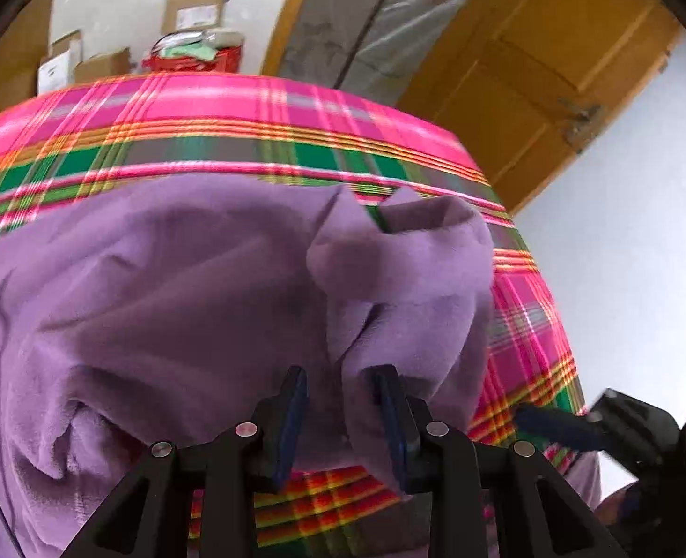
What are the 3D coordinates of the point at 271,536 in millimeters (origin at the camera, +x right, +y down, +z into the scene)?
(-33, 113, 87)

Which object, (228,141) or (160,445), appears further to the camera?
(228,141)

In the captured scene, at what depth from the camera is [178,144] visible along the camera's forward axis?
0.182 meters

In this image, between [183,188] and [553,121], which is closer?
[183,188]

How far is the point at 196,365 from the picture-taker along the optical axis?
0.364ft

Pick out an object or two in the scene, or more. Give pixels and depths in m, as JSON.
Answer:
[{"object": "soft lilac fleece garment", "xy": [169, 305], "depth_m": 0.116}]

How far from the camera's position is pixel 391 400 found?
0.298ft

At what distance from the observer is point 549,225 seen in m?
0.945

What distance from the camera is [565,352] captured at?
0.241 metres

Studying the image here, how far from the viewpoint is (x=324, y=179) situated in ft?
0.717

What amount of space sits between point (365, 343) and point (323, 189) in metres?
0.117

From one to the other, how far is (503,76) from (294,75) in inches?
39.08

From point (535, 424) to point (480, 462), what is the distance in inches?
2.58

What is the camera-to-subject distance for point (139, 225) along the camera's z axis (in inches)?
5.00

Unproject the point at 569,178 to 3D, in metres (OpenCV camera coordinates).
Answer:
(0.891, -0.418, 0.834)

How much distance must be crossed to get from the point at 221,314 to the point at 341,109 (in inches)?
11.16

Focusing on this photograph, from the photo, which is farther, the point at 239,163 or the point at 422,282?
the point at 239,163

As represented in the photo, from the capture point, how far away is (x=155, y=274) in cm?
12.5
